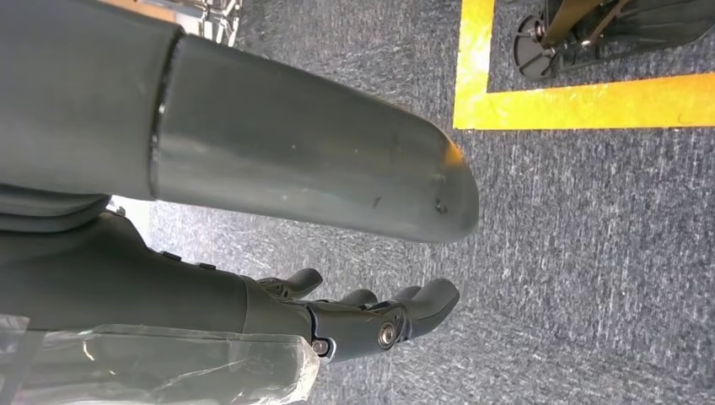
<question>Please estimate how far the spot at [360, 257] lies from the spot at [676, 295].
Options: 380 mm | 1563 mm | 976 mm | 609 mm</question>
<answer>609 mm</answer>
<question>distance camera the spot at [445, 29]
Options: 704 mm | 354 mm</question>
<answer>704 mm</answer>
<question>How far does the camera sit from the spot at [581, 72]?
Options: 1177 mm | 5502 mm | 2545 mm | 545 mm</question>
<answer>545 mm</answer>
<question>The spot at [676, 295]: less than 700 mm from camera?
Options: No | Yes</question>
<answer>Yes</answer>
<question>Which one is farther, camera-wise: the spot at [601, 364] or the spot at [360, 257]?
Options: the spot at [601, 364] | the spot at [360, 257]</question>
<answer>the spot at [360, 257]</answer>
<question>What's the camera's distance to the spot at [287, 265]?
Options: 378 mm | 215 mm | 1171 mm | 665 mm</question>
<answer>1171 mm</answer>
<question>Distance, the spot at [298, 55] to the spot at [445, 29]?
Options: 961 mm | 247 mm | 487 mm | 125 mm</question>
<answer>487 mm</answer>
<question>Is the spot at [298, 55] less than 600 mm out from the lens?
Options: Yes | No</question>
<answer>No</answer>
